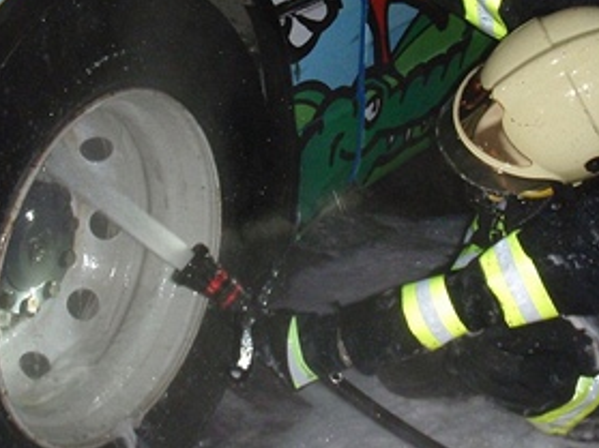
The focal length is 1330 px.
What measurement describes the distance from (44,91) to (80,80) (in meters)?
0.11

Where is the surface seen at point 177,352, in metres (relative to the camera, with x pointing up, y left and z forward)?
(-0.32, 0.30, 3.31)

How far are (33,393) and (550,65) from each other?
55.6 inches

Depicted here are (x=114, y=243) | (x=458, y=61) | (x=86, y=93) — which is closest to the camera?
(x=86, y=93)

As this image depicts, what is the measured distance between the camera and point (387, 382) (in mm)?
3951

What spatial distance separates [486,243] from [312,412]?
0.69 meters

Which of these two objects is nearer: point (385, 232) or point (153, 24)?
point (153, 24)

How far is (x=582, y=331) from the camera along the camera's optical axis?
11.3 ft

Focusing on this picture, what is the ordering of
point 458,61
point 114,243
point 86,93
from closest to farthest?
point 86,93
point 114,243
point 458,61

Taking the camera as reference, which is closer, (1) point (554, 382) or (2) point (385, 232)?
(1) point (554, 382)

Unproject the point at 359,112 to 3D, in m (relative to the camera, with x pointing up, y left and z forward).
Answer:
(0.32, -0.17, 3.79)

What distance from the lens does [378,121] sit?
390 cm

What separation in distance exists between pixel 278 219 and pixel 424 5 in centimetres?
89

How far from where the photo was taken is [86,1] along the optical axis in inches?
106

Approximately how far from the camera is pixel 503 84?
3023 millimetres

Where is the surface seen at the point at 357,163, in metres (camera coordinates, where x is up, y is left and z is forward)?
(0.17, -0.17, 3.88)

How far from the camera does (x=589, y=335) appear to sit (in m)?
3.45

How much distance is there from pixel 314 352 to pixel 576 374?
731 mm

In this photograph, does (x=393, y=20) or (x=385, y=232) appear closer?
(x=393, y=20)

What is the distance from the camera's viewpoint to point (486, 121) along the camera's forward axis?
311cm

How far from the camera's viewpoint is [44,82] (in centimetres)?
263

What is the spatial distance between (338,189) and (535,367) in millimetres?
790

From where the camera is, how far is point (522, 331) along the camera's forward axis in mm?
3511
